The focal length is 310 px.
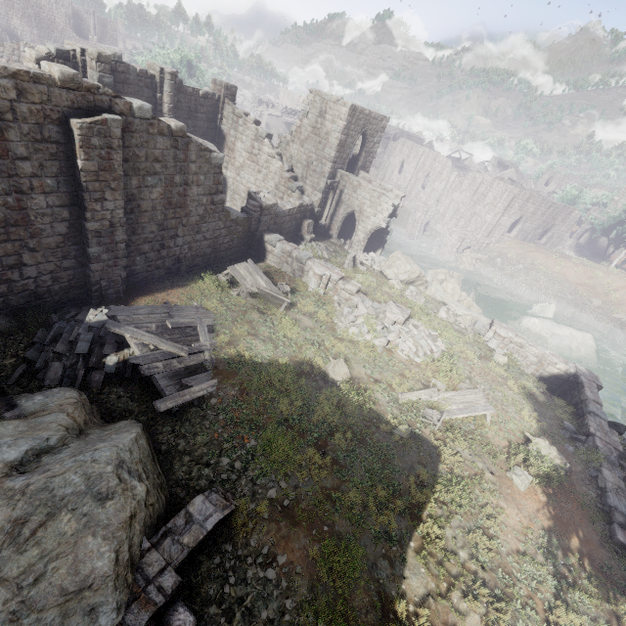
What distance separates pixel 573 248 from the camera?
51656 mm

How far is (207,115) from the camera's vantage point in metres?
22.8

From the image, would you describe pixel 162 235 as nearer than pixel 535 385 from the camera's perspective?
Yes

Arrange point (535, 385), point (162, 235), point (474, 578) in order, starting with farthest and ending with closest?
point (535, 385) → point (162, 235) → point (474, 578)

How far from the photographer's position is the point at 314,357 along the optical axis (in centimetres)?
1302

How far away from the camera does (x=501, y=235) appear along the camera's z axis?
44.5 m

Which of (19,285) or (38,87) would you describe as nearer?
(38,87)

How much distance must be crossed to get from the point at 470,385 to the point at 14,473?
48.4ft

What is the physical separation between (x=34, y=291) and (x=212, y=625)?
11.3 meters

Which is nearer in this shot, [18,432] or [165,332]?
[18,432]

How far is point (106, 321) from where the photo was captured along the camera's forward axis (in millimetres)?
10867

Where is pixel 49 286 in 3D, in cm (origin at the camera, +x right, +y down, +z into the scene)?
(-934, -95, 1109)

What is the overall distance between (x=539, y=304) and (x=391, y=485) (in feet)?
111

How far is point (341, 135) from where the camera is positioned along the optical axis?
2377 centimetres

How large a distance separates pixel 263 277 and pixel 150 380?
322 inches

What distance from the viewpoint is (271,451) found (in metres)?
8.71

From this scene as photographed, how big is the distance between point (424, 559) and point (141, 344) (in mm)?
9877

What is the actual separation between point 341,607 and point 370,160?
30.0 m

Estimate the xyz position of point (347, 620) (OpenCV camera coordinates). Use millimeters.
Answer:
(718, 6365, 6477)

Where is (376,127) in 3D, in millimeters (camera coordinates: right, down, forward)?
(5291, -15545, 26250)

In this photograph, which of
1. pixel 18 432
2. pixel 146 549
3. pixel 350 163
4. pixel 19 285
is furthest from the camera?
pixel 350 163

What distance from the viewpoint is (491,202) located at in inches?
1656

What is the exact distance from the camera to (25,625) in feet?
15.0
